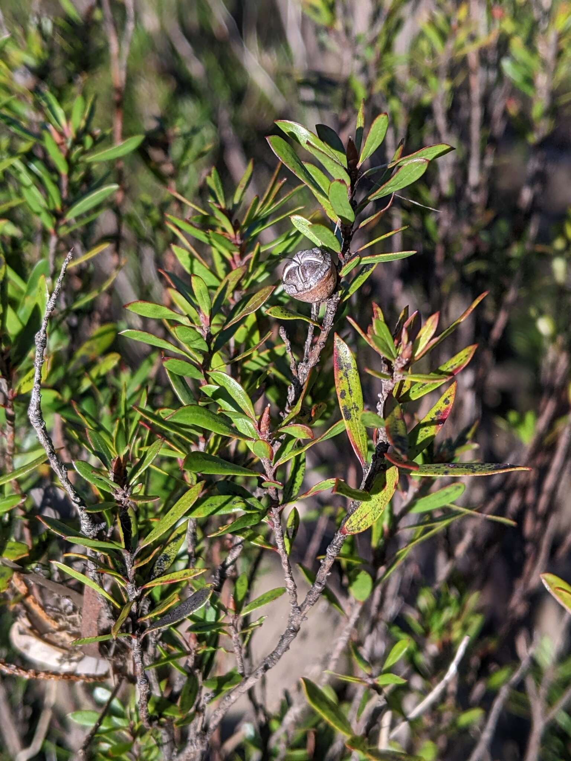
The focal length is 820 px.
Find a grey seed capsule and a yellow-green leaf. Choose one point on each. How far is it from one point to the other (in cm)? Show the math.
Grey seed capsule: at (310, 275), depth ≈ 19.3 cm
Yellow-green leaf: at (350, 395), depth ≈ 19.8 cm
Offset in the image plane ≈ 3.0 cm
Depth offset = 19.8 − 19.3 = 0.5 cm
Distance = √(offset in the image plane² + depth offset²) = √(3.0² + 0.5²) = 3.0 cm
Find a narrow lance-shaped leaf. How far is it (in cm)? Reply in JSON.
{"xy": [458, 469], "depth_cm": 19.1}
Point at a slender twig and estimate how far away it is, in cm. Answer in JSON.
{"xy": [39, 418], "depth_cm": 18.6}
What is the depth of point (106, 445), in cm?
21.2
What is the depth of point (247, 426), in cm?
20.3
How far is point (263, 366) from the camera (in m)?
0.24
